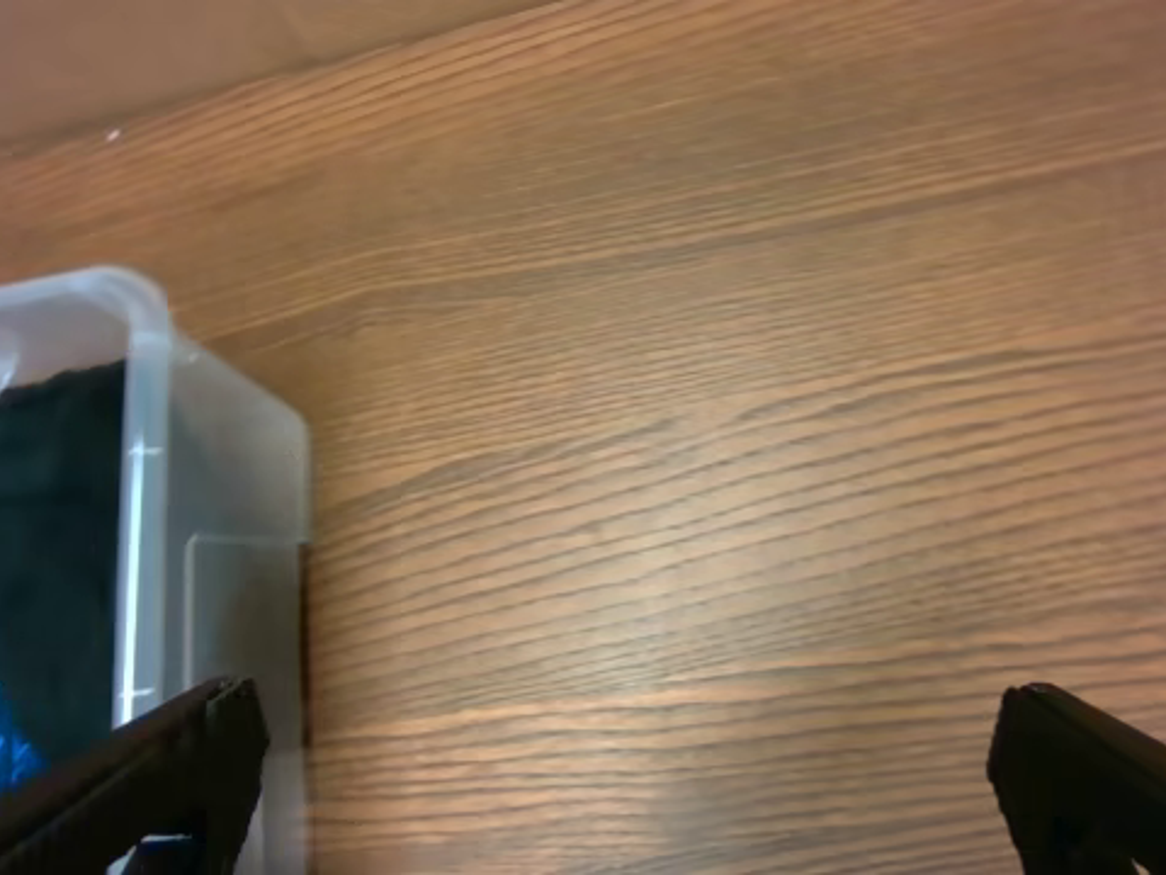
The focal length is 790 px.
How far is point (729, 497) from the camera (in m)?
0.38
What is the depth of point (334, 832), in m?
0.37
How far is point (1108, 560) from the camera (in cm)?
34.4
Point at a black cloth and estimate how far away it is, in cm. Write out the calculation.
Position in the image: (20, 470)
Edges: (11, 712), (22, 386)
Size in the image = √((22 - 11)² + (712 - 386)²) = 326 px
True size ≈ 13.5 cm
Depth = focal length × true size / size in the image = 790 × 13.5 / 326 = 32.7 cm
